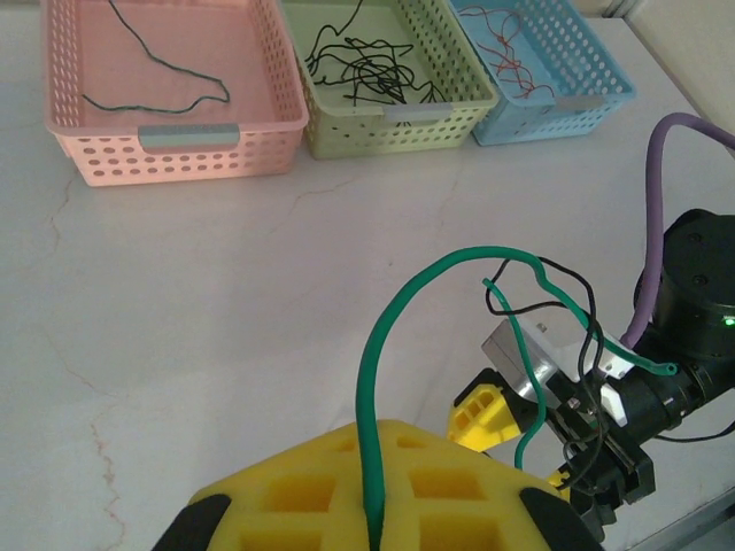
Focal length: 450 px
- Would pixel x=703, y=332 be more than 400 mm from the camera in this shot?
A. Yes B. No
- B
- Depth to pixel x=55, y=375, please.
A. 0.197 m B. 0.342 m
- B
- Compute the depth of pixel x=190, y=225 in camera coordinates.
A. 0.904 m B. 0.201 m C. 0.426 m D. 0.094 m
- C
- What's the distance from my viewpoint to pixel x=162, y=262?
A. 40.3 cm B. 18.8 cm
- A
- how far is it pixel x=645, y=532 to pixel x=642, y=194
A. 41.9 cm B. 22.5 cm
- A
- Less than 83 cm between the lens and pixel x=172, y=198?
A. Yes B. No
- A
